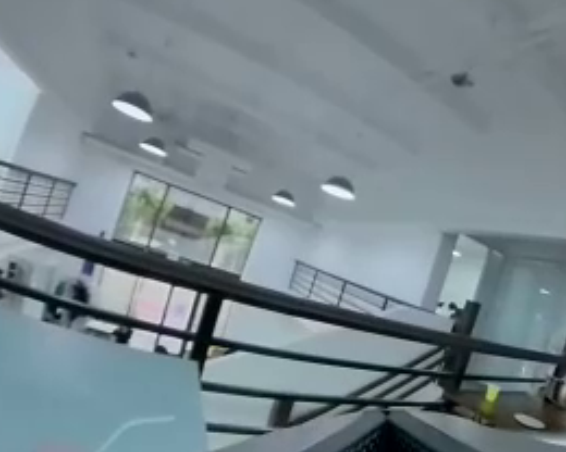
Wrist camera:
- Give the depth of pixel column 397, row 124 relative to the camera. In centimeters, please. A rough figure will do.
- 490 centimeters
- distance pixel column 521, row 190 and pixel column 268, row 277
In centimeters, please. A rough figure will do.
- 507 centimeters
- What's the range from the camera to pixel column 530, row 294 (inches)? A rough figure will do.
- 165 inches
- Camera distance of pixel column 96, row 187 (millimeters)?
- 7411 millimeters
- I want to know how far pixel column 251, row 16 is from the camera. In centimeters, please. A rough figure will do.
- 394 centimeters
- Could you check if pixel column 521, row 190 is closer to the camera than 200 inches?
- yep
